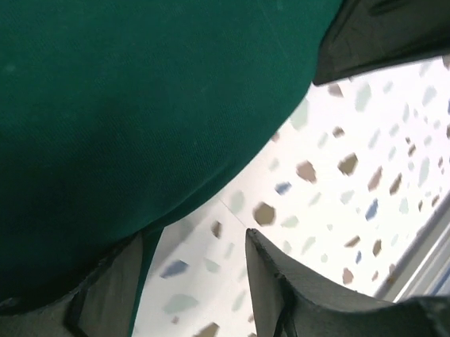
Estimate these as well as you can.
Operator: How much do the fingers need to go left or right to get in line with the drape at pixel 111,108?
Robot: I'd say 2.6 cm left.
Operator: How far must the jaws travel forward to reach the level of the drape at pixel 111,108?
Robot: The drape at pixel 111,108 is 0.9 cm ahead.
